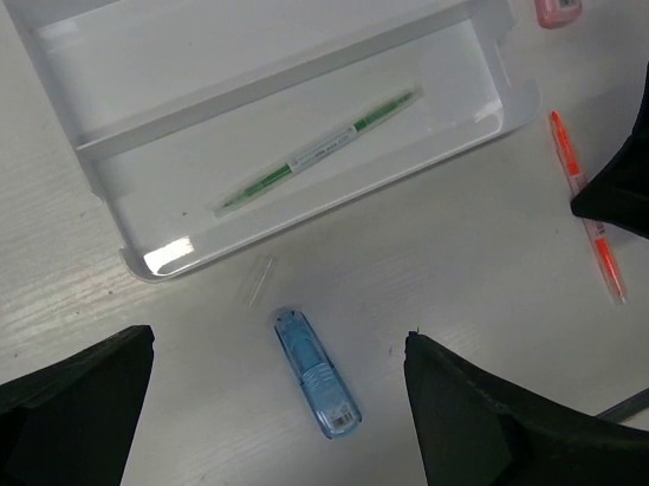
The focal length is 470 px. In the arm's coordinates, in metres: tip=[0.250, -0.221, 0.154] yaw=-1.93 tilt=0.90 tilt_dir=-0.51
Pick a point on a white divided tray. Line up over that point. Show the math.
White divided tray: pixel (180, 97)
Where the gripper would land: (242, 316)
Error right in the picture: about -0.038 m
Error up in the picture: about 0.131 m
Picture right, in the arm's axes = (cos(yaw), sin(yaw)) = (cos(-1.93), sin(-1.93)) = (-0.352, -0.936)
Picture up, in the arm's axes = (-sin(yaw), cos(yaw)) = (0.936, -0.352)
Move = error right * picture right + error up * picture up = -0.038 * (-0.352, -0.936) + 0.131 * (0.936, -0.352) = (0.136, -0.011) m
New position = tip + move = (0.250, -0.221) + (0.136, -0.011) = (0.386, -0.232) m
Length of the move = sqrt(0.136^2 + (-0.011)^2) = 0.136 m
Lined up before the move (within 0.02 m)? 0.136 >= 0.02, so no
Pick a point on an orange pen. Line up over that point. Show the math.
Orange pen: pixel (576, 177)
Where the gripper would land: (242, 316)
Error right in the picture: about 0.231 m
Error up in the picture: about 0.096 m
Picture right, in the arm's axes = (cos(yaw), sin(yaw)) = (cos(-1.93), sin(-1.93)) = (-0.352, -0.936)
Picture up, in the arm's axes = (-sin(yaw), cos(yaw)) = (0.936, -0.352)
Move = error right * picture right + error up * picture up = 0.231 * (-0.352, -0.936) + 0.096 * (0.936, -0.352) = (0.009, -0.250) m
New position = tip + move = (0.250, -0.221) + (0.009, -0.250) = (0.259, -0.471) m
Length of the move = sqrt(0.009^2 + (-0.250)^2) = 0.250 m
Lined up before the move (within 0.02 m)? 0.250 >= 0.02, so no
